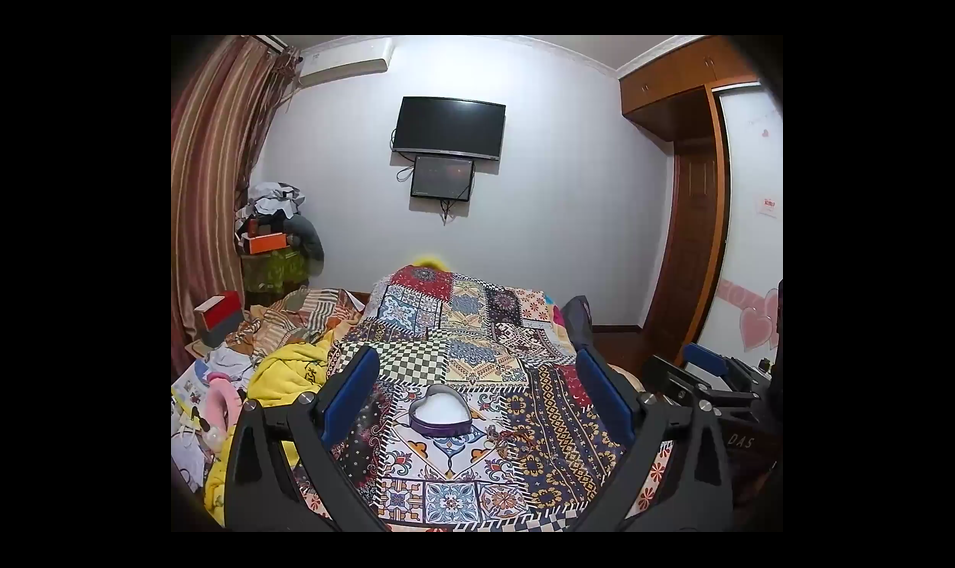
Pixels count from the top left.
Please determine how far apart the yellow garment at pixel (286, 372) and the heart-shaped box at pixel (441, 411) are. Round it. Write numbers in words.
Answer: thirty-nine centimetres
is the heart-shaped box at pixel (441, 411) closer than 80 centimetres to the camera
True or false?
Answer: true
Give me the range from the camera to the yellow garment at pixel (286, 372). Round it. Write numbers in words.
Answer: thirty-eight centimetres
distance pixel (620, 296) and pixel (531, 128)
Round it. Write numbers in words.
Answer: one hundred sixty-four centimetres
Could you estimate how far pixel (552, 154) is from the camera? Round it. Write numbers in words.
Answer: one hundred forty-eight centimetres
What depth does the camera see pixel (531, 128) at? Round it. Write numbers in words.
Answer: one hundred forty-one centimetres
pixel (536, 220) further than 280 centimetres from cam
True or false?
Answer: false
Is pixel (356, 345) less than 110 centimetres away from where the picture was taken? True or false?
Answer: true
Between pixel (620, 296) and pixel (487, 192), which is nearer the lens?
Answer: pixel (487, 192)
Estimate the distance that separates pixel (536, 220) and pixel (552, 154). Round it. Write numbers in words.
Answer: fifty-two centimetres
